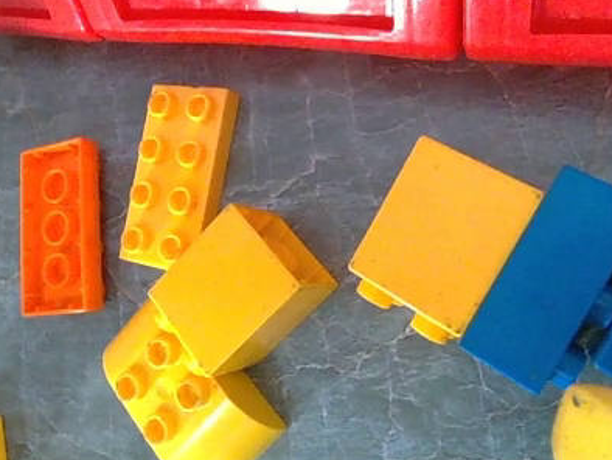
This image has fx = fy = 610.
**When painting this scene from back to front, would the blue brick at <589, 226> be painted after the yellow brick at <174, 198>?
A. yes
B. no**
A

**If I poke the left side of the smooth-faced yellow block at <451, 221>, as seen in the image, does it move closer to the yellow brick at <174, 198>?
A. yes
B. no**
B

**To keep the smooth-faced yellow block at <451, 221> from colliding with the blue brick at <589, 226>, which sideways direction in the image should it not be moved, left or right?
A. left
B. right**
B

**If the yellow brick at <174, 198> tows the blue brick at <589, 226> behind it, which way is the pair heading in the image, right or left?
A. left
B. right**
A

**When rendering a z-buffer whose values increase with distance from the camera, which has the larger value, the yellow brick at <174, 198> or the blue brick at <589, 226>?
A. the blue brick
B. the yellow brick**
B

